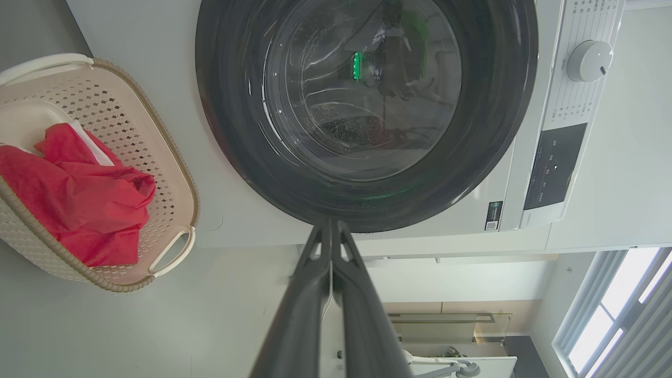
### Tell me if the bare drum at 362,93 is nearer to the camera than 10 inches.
no

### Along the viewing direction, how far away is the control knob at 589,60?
13.4 inches

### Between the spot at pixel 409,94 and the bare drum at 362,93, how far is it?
2.9 inches

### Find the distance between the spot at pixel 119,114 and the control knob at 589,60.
25.6 inches

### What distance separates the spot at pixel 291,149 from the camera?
18.0 inches

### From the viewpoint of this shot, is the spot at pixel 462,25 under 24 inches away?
yes

